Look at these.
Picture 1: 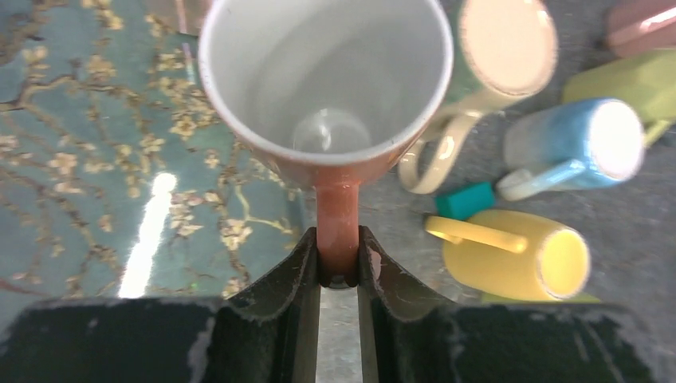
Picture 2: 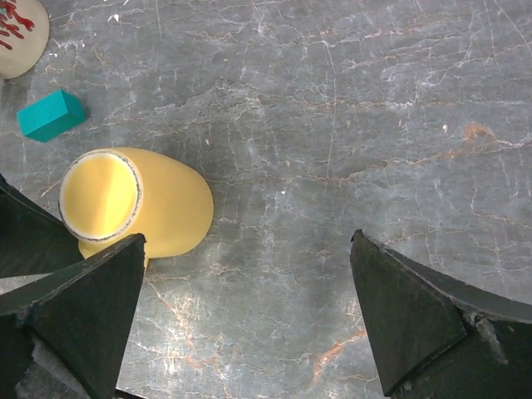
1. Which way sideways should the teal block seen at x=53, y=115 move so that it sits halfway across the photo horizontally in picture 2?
right
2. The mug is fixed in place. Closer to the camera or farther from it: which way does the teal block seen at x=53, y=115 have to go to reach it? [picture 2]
closer
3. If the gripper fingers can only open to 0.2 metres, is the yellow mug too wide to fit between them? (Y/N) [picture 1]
N
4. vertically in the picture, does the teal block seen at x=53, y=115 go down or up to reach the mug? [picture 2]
down
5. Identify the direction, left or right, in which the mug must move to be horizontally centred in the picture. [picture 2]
right
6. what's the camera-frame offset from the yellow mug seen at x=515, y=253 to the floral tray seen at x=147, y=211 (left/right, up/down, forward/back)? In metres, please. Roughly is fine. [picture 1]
left 0.28 metres, up 0.03 metres and back 0.01 metres
